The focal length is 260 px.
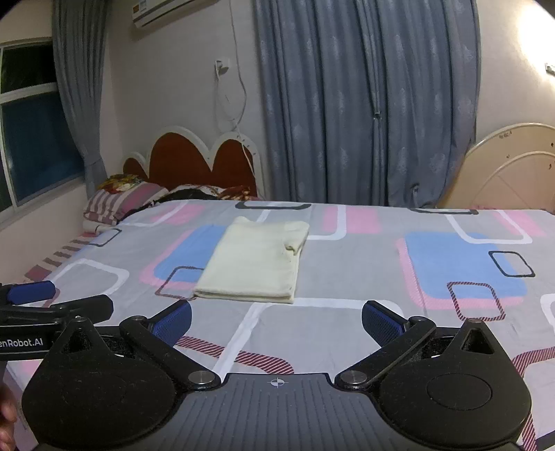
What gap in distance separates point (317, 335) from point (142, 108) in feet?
7.415

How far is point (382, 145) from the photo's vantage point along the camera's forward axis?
1361mm

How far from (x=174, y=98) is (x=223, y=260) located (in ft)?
5.889

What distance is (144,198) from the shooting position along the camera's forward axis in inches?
61.99

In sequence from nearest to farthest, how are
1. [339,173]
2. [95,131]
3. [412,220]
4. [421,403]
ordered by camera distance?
[421,403] → [412,220] → [339,173] → [95,131]

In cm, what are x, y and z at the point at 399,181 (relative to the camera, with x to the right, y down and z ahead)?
(72.2, -36.7, 137.3)

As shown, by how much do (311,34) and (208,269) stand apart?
146.9 cm

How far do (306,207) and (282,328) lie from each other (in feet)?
1.571

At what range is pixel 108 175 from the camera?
1927 mm

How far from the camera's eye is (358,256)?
20.59 inches

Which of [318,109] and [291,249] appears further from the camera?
[318,109]

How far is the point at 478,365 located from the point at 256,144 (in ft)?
5.775

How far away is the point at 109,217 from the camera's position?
4.934 feet

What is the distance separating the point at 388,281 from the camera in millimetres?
438

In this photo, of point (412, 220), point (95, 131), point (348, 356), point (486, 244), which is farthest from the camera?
point (95, 131)

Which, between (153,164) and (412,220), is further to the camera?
(153,164)

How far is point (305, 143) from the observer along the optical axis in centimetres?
146.4

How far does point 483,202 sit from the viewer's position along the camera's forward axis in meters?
1.273

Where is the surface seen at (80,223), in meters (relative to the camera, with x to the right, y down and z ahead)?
(-1.669, -0.173, 1.736)

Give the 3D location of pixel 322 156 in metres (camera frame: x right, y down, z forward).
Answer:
(0.275, -0.521, 1.480)

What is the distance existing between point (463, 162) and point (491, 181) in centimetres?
26.2

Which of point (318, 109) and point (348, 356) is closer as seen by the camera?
point (348, 356)

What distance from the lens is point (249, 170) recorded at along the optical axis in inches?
66.87
